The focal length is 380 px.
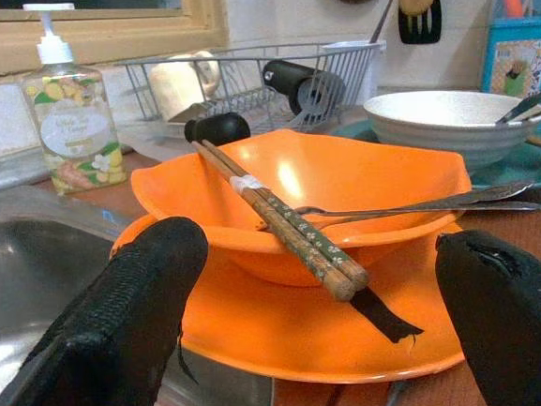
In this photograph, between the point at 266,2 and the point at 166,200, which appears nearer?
the point at 166,200

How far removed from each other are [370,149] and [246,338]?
0.183 meters

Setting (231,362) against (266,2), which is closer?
(231,362)

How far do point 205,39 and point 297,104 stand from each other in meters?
0.275

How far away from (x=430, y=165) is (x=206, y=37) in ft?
1.882

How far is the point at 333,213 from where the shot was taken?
233mm

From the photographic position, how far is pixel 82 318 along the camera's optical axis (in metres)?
0.061

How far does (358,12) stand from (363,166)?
579 mm

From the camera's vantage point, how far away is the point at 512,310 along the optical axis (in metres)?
0.067

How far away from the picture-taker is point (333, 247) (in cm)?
13.0

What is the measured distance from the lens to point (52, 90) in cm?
37.7

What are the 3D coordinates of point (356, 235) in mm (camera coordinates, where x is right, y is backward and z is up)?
(34, -150, -13)

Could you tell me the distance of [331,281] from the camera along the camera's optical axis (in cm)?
11.7

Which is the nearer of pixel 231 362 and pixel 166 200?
pixel 231 362

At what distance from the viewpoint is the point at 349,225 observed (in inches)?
9.46

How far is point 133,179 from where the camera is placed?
22.5cm

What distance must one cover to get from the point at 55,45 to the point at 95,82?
4.7 cm

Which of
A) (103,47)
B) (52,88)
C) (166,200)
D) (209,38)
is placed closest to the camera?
(166,200)

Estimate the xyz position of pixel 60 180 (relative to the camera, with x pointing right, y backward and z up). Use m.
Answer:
(-0.223, -0.410, 0.024)

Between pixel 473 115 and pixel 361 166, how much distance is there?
0.664ft

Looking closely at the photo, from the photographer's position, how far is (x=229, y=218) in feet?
0.875

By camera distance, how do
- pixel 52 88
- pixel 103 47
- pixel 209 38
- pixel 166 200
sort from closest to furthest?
1. pixel 166 200
2. pixel 52 88
3. pixel 103 47
4. pixel 209 38

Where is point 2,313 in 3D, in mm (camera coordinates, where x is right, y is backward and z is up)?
(-266, -383, -110)
